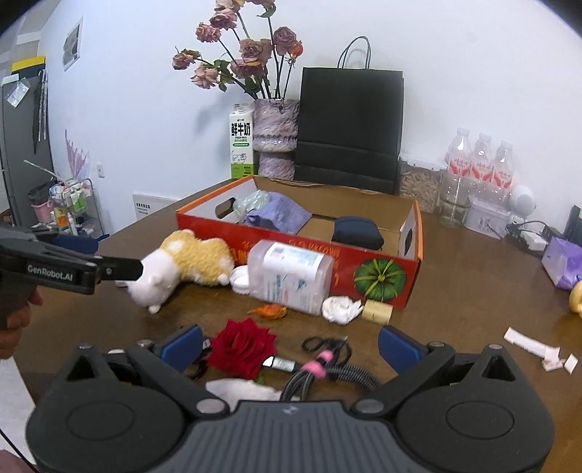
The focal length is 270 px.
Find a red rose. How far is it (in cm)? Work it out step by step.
Location: (241, 349)
Edge pixels: (217, 334), (262, 362)
Span in the image = √((262 - 217)² + (362 - 334)²) = 53 px
Physical span ≈ 4.6 cm
Distance from the camera = focal length · physical span / span in the image = 270 · 4.6 / 53 = 23.4 cm
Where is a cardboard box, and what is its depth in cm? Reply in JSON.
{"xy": [330, 201], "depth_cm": 50.6}
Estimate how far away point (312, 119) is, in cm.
60.5
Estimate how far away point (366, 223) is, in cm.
40.3
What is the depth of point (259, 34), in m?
0.617
